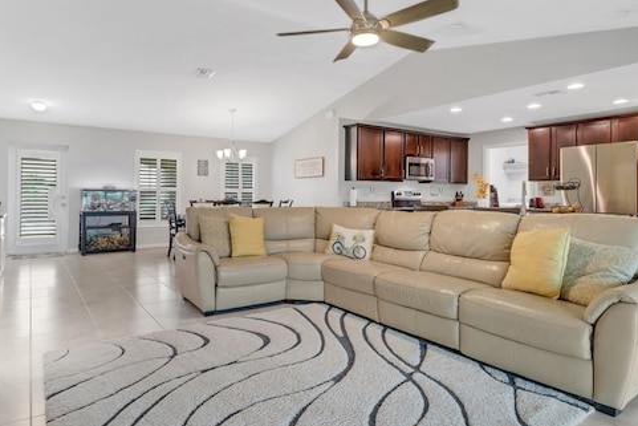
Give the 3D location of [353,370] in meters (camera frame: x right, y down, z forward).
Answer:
(0.21, 1.00, 2.56)

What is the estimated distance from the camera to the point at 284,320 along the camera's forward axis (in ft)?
11.5

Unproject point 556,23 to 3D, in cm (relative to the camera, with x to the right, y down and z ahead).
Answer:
(227, -182, 409)

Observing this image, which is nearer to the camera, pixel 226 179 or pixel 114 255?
pixel 114 255

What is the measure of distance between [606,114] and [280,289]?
5.34 metres

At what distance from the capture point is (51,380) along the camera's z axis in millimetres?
2319

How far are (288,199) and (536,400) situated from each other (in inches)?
258

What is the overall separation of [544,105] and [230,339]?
5126 millimetres

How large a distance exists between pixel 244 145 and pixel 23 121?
13.8 feet

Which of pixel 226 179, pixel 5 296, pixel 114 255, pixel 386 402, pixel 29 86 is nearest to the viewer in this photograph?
pixel 386 402

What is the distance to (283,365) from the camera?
2.60 meters

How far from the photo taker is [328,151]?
714 centimetres

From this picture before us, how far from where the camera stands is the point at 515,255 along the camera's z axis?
9.89 feet

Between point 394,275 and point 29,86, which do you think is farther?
point 29,86

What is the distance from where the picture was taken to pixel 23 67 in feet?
16.4

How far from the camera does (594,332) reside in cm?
229

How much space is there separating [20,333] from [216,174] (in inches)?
237

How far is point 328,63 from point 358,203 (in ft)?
7.83

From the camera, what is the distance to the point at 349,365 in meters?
2.64

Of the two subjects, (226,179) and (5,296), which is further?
(226,179)

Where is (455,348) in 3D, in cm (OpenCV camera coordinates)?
(95, 95, 290)

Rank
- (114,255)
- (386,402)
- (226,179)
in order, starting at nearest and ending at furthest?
(386,402), (114,255), (226,179)

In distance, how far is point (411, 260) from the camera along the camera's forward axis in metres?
3.87
